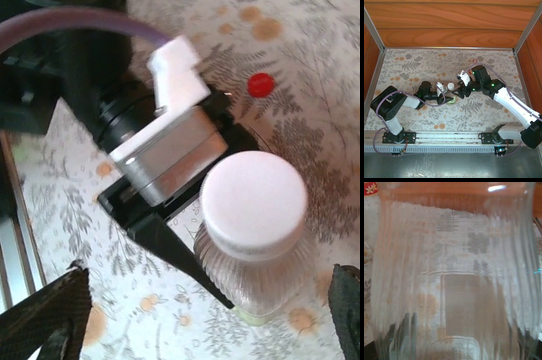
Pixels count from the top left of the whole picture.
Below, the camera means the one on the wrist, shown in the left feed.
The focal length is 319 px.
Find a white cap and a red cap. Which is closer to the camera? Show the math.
White cap: pixel (256, 200), depth ≈ 11.3 cm
Red cap: pixel (261, 83), depth ≈ 37.0 cm
Comparison: 11.3 < 37.0
Answer: white cap
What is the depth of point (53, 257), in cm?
36.1
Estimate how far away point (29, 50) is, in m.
0.18
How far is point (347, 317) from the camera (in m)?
0.09
